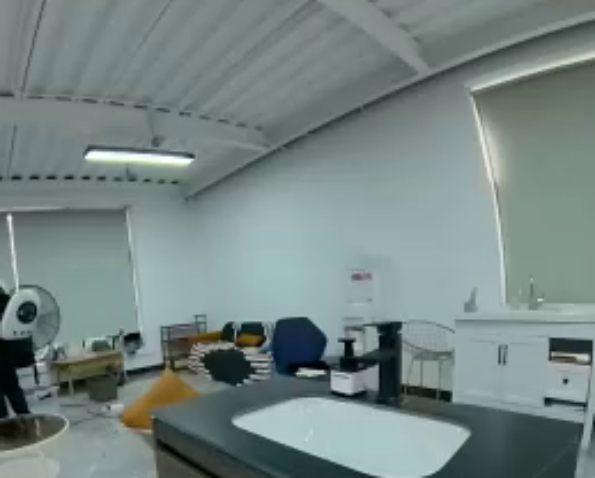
Q: Range to the spot at (433, 279)?
A: approximately 3.26 m
Q: Give me the depth of the spot at (210, 329).
A: approximately 5.23 m
Q: Give me the depth of the spot at (3, 228).
A: approximately 3.50 m
Q: Give an estimate of the distance between the spot at (210, 329) and the spot at (288, 178).
A: approximately 2.58 m
Q: Work out how far the spot at (14, 150) is from the camera's viewpoint.
A: approximately 3.03 m
Q: depth of the spot at (58, 233)
A: approximately 4.03 m
Q: Find the real distance, not the image one, between the spot at (433, 279) and the spot at (67, 51).
A: approximately 3.40 m
Q: How much distance separates the camera from the spot at (288, 178)?
A: approximately 4.39 m
